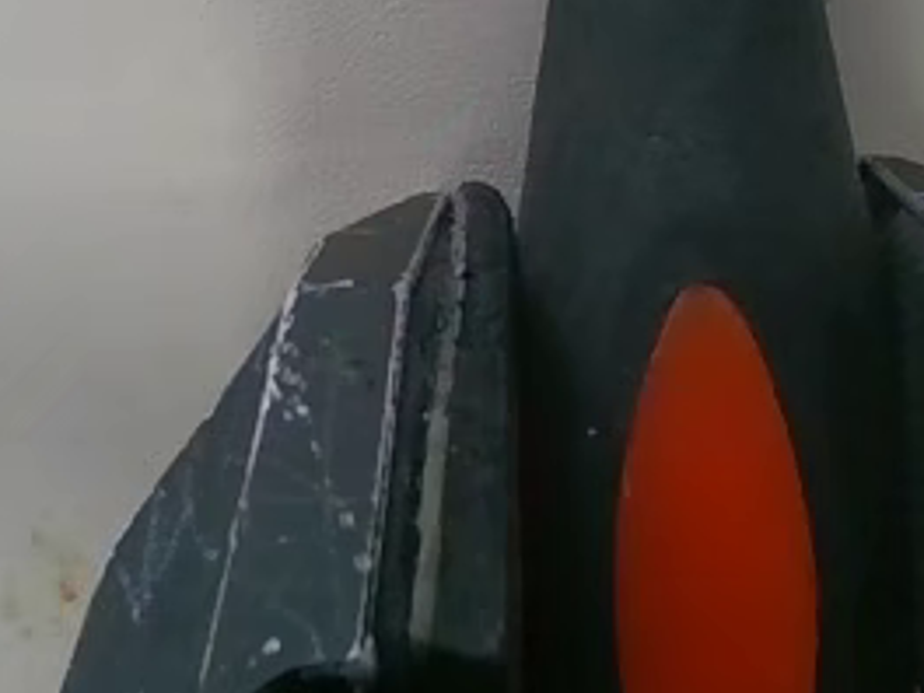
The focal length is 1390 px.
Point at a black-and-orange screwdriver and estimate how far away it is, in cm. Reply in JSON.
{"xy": [694, 369], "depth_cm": 7.7}
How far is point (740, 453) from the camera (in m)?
0.076
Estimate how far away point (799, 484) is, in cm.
7.6
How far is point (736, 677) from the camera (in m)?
0.074
